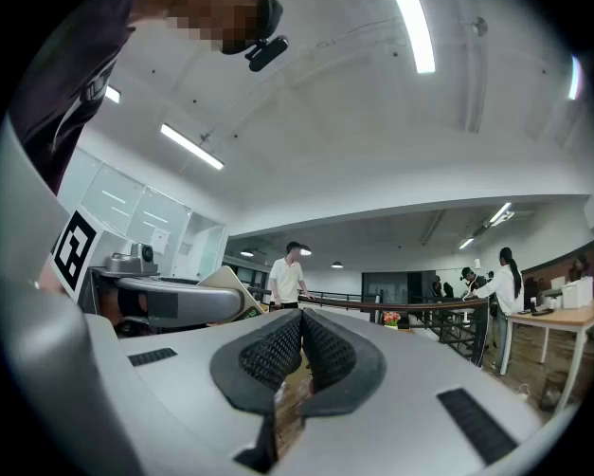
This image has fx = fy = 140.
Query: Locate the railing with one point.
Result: (351,303)
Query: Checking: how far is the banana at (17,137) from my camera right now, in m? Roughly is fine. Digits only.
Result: Not in the image
